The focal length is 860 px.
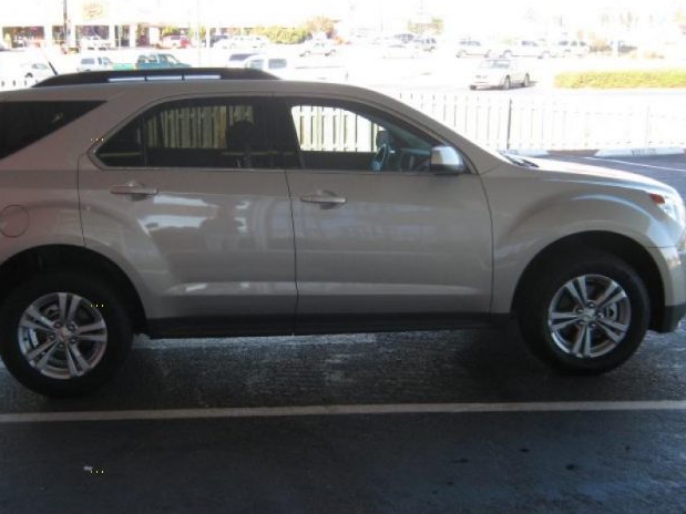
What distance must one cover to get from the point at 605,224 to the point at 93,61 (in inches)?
1319

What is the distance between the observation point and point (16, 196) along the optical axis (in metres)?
4.86

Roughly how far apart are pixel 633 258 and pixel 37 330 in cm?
370

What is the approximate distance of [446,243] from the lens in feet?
16.9

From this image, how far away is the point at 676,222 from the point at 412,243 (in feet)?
5.72

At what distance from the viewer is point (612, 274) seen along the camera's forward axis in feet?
17.5

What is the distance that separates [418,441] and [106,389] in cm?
203

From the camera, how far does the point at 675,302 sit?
5.43 meters

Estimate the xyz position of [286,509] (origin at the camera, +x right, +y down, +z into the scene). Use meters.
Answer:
(-0.25, 1.12, 3.83)

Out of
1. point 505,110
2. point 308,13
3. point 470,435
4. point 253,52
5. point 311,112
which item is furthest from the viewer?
point 308,13

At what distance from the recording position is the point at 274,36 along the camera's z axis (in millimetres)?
60040

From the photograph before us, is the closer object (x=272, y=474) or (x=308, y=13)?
(x=272, y=474)

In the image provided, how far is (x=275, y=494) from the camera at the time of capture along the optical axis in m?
3.96

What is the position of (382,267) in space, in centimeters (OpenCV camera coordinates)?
(24, 6, 513)

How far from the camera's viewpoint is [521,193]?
5249mm

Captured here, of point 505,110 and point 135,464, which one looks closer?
point 135,464

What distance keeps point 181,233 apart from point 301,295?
2.62 ft

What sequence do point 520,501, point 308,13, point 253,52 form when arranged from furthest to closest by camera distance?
point 308,13, point 253,52, point 520,501

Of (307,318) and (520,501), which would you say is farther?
(307,318)

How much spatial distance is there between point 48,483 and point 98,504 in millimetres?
363

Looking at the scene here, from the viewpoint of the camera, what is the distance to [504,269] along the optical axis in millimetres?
5230

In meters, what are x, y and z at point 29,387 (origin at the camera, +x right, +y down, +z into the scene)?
(-1.86, 0.77, 5.03)

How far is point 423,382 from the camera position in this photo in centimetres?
546
